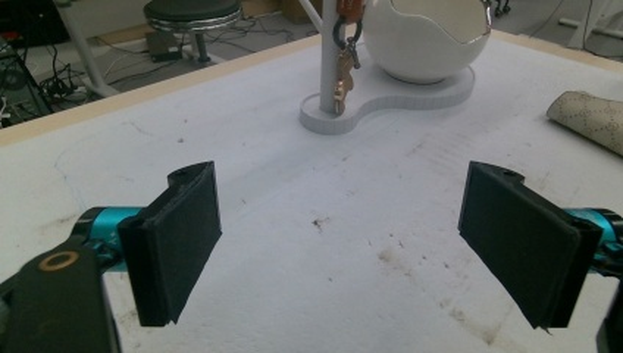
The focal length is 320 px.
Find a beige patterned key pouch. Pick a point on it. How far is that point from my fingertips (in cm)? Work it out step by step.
Where the fingertips would meet: pixel (338, 197), depth ≈ 11.4 cm
Beige patterned key pouch: pixel (587, 113), depth ≈ 30.2 cm
Forward = object depth - fingertip depth = 30.2 - 11.4 = 18.8 cm
Right of the fingertips ≈ 25.3 cm
Down from the fingertips ≈ -6.7 cm
Distance = √(forward² + right² + down²) = √(18.8² + 25.3² + (-6.7)²) = 32.2 cm
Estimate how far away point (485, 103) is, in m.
0.36
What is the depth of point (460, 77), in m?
0.38
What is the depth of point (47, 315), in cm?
4.9
